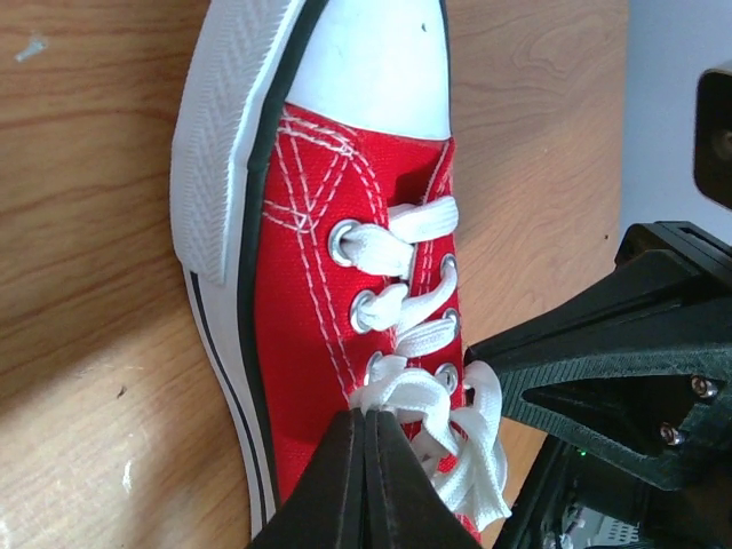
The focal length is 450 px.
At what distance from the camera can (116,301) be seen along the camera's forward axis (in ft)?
0.329

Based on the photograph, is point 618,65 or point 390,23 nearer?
point 390,23

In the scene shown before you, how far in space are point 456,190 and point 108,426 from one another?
176mm

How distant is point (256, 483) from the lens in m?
0.127

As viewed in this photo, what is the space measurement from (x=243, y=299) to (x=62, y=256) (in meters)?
0.038

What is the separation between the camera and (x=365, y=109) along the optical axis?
0.092 metres

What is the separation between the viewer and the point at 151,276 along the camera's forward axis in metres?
0.106

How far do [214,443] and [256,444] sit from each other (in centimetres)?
2.0

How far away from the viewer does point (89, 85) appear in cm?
9.2

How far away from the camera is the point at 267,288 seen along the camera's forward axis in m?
0.092

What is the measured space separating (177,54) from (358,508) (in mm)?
105

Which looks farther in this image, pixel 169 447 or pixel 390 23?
pixel 169 447

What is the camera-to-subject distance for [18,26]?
82mm

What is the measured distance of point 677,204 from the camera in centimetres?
57.0

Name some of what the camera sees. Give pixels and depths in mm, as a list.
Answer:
- shoe (303, 287): 91 mm

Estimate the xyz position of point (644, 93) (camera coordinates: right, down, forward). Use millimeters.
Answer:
(345, -224, 540)

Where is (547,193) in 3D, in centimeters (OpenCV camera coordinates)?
(13.7, -6.1, 33.0)

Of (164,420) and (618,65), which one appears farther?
(618,65)
